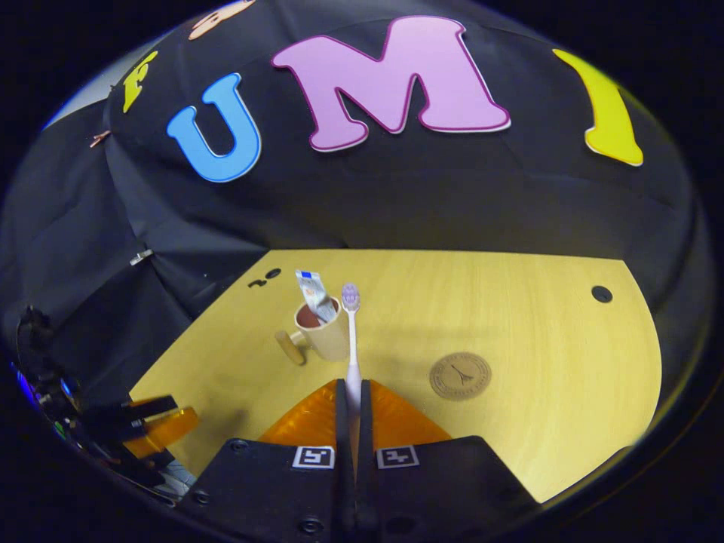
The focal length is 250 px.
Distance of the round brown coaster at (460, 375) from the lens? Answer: 12.1 inches
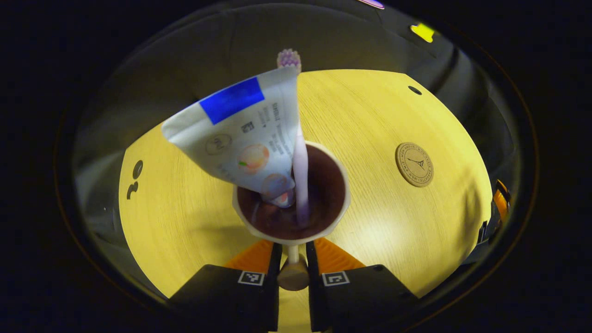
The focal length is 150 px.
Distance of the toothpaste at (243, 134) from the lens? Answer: 2.0 inches
